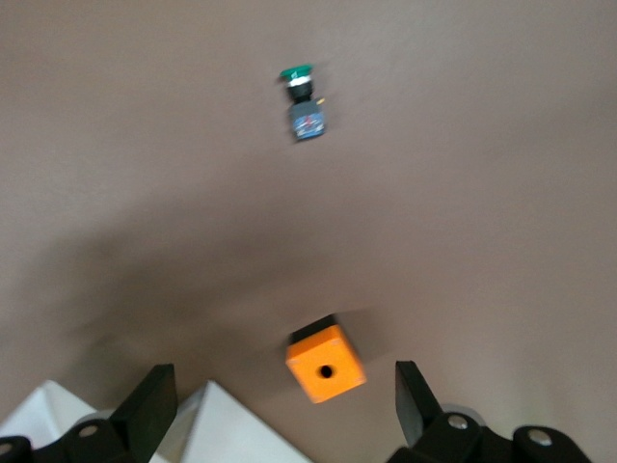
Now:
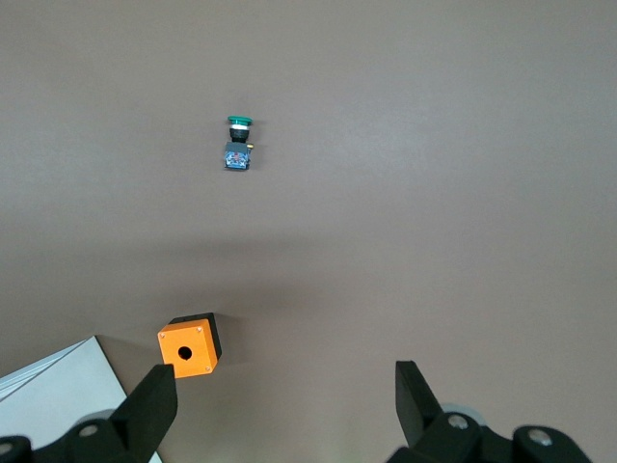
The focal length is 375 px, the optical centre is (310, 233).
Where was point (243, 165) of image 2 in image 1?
[319, 129]
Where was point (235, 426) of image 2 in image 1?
[395, 420]
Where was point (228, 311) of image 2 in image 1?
[348, 306]
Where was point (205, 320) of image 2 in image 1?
[333, 328]
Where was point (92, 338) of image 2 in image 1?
[209, 383]
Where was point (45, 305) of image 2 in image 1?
[146, 365]
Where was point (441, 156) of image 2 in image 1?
[573, 23]
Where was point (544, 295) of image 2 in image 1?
out of view
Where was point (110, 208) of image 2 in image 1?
[174, 238]
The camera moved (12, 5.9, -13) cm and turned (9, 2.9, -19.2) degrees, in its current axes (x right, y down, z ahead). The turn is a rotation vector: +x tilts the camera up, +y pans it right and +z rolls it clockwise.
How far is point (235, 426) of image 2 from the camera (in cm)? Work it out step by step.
Same point in image 1: (395, 420)
Lens distortion: small
Without the rotation = (395, 420) rotated by (-9, -2.9, 19.2) degrees = (301, 515)
Shift in y = 515 - 426 = 89 px
Pixels from centre = 515 - 233 = 282 px
Depth = (focal length * move down - pixels from centre * move ahead) / shift = (375 * 5.9 - 282 * (-13)) / 89 = (2212.5 - (-3666)) / 89 = 5878.5 / 89 = 66.1 cm
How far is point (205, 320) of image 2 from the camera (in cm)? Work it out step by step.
Same point in image 1: (333, 328)
Lens distortion: small
Without the rotation = (333, 328) rotated by (-9, -2.9, 19.2) degrees = (271, 392)
Shift in y = 392 - 320 = 72 px
Pixels from centre = 392 - 233 = 159 px
Depth = (focal length * move down - pixels from centre * move ahead) / shift = (375 * 5.9 - 159 * (-13)) / 72 = (2212.5 - (-2067)) / 72 = 4279.5 / 72 = 59.4 cm
